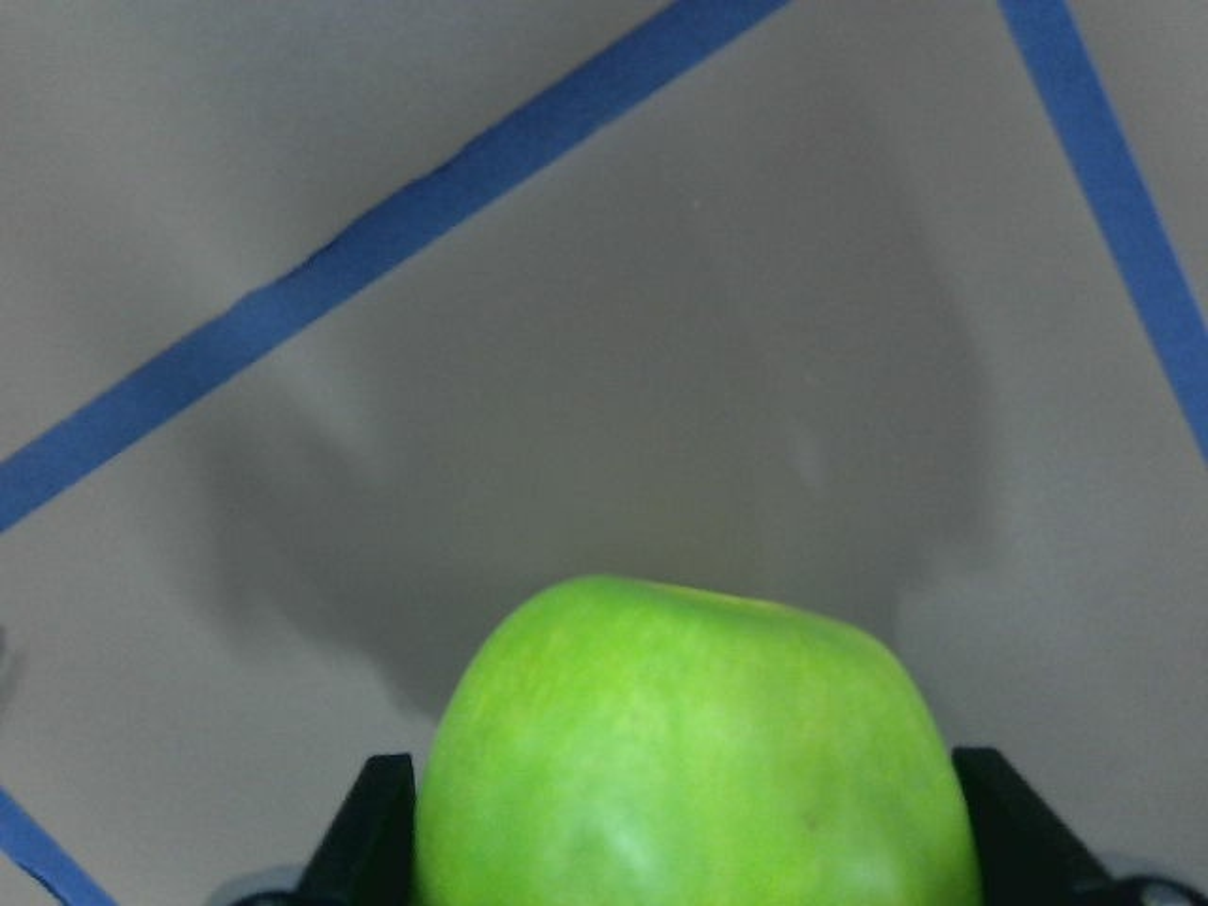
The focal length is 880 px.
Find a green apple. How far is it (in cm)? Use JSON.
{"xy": [648, 744], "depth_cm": 12.5}
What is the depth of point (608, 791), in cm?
12.3
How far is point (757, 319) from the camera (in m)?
0.16
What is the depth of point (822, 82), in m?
0.15
